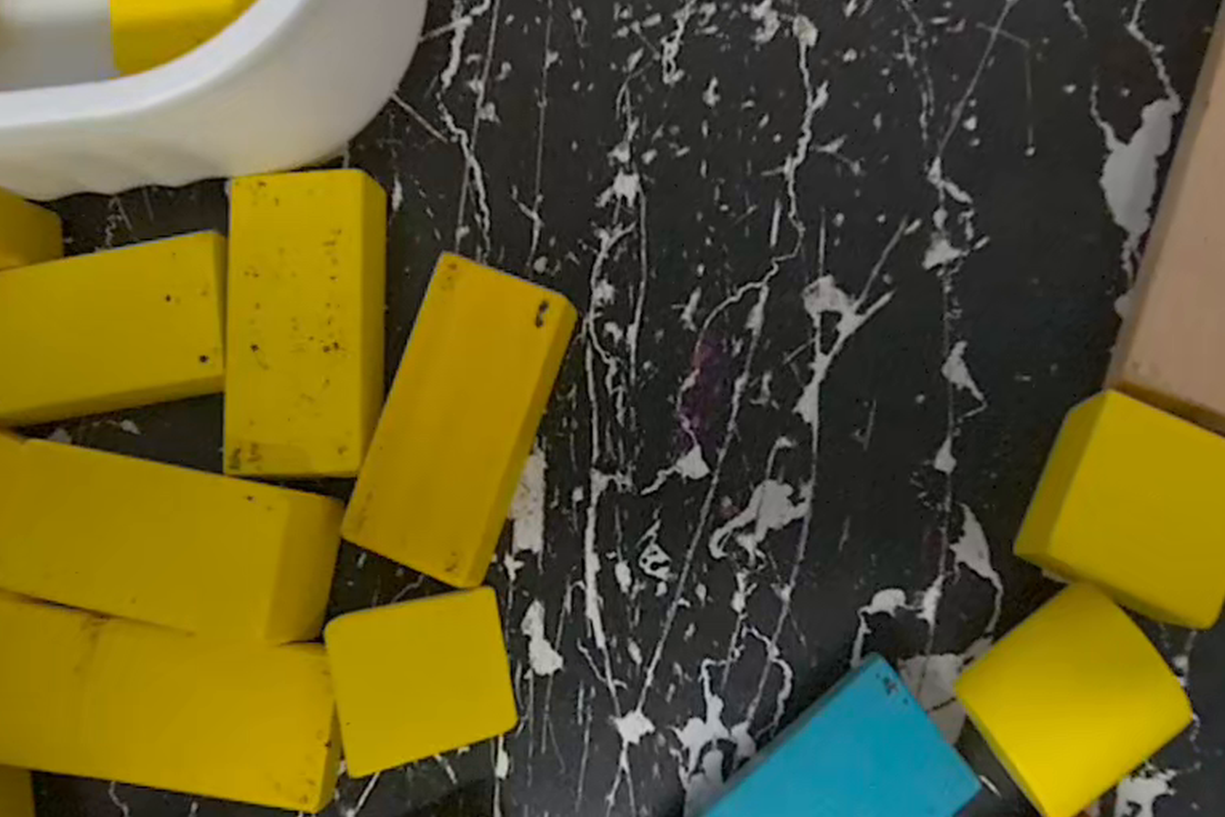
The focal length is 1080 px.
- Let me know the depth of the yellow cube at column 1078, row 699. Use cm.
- Approximately 18.8 cm.
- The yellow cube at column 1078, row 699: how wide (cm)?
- roughly 3.2 cm
